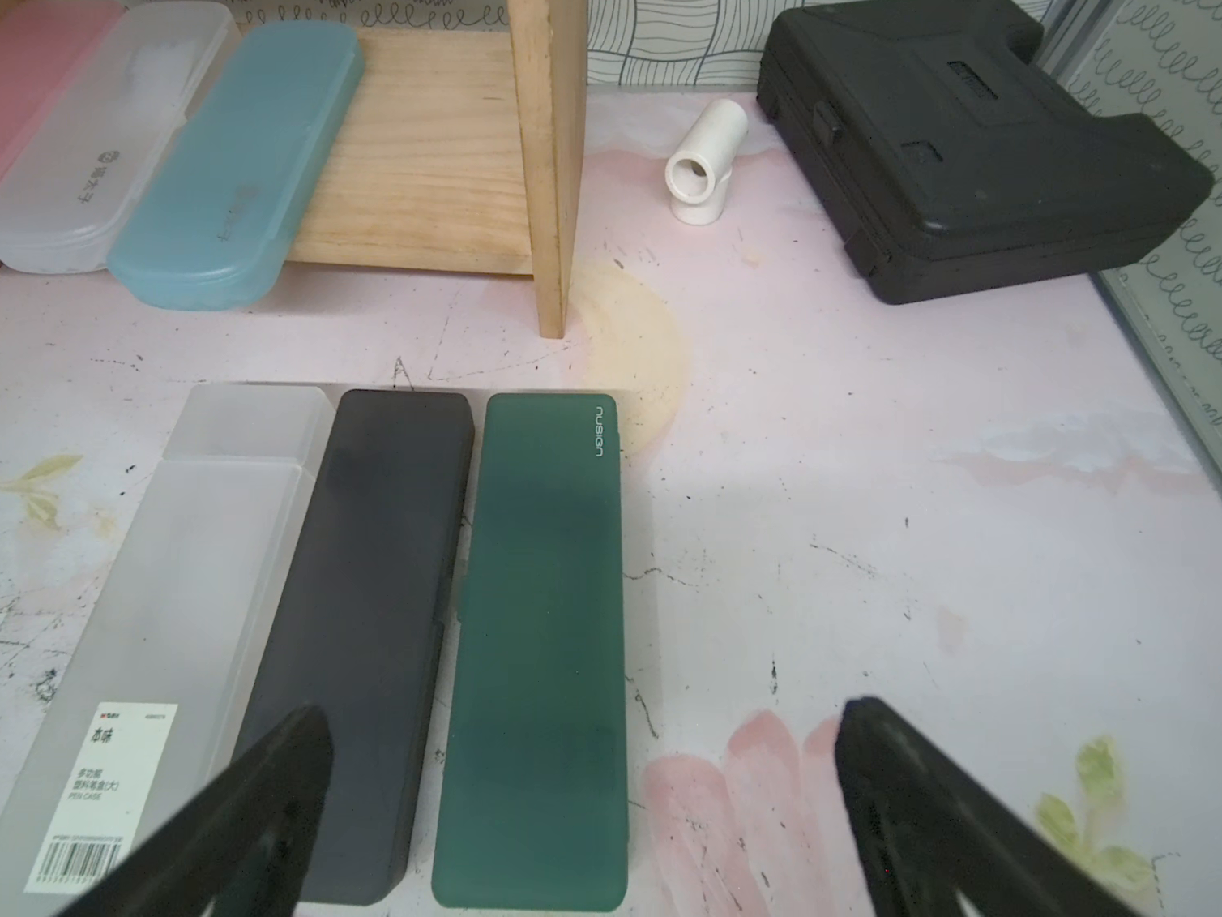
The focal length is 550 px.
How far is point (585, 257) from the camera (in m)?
0.372
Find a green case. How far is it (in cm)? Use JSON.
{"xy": [534, 797], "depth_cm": 19.9}
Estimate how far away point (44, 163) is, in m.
0.288
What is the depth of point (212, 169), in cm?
28.5
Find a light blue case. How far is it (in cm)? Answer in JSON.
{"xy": [199, 250], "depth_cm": 25.7}
